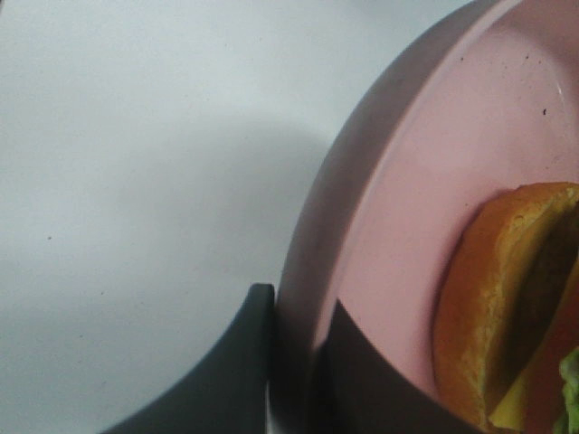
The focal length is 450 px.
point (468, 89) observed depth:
5.7 inches
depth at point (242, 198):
10.6 inches
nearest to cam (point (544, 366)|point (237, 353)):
Point (237, 353)
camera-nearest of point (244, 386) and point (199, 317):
Point (244, 386)
